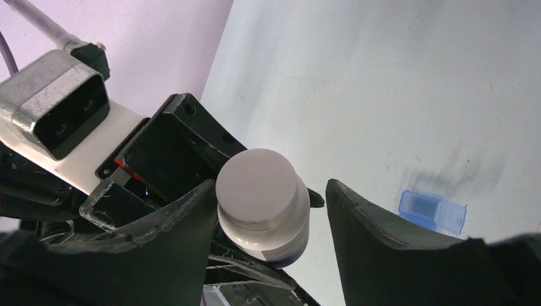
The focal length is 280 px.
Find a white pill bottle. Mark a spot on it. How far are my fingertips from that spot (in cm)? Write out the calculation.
Where the fingertips would meet: pixel (271, 185), depth ~ 14.9 cm
White pill bottle: pixel (261, 191), depth ~ 12.1 cm
Forward = object depth - fingertip depth = 12.1 - 14.9 = -2.8 cm
Right of the fingertips ~ -0.4 cm
Down from the fingertips ~ -0.1 cm
Distance = sqrt(forward**2 + right**2 + down**2) = sqrt((-2.8)**2 + (-0.4)**2 + (-0.1)**2) = 2.8 cm
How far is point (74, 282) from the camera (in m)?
0.049
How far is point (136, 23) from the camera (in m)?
0.596
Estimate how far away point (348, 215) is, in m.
0.111
